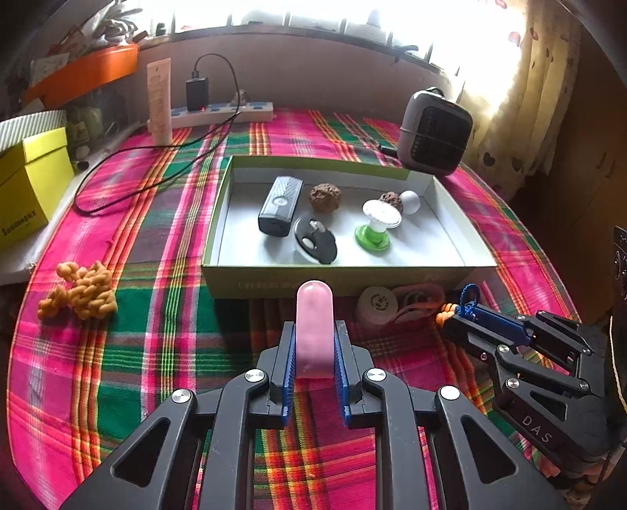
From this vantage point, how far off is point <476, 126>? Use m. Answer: Roughly 0.572m.
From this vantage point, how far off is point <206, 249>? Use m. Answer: Roughly 0.137m.
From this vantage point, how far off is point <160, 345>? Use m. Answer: Roughly 0.129m.
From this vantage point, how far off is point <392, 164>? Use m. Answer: Roughly 0.342m.
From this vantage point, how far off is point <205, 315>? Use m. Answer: Roughly 0.149m.
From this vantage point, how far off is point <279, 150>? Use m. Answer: Roughly 0.310m.
